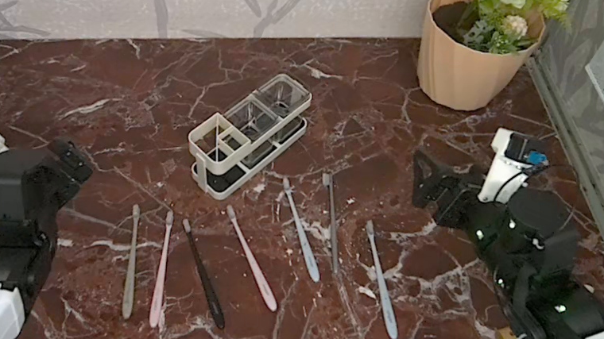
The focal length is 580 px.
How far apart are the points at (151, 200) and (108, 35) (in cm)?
42.7
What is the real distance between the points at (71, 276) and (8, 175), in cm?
36.0
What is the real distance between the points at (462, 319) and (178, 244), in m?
0.445
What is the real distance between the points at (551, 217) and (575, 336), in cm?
11.3
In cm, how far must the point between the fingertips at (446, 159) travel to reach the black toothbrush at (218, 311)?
39.9
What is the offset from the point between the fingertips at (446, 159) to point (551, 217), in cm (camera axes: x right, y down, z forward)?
3.0, 3.5, -21.1
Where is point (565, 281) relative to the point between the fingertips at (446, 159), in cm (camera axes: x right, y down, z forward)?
5.9, 10.9, -18.4
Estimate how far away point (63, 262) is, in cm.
91.8
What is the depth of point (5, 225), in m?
0.622
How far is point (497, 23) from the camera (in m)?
1.009
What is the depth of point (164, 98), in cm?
114.6
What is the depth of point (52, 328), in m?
0.860
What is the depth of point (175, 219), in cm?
96.7
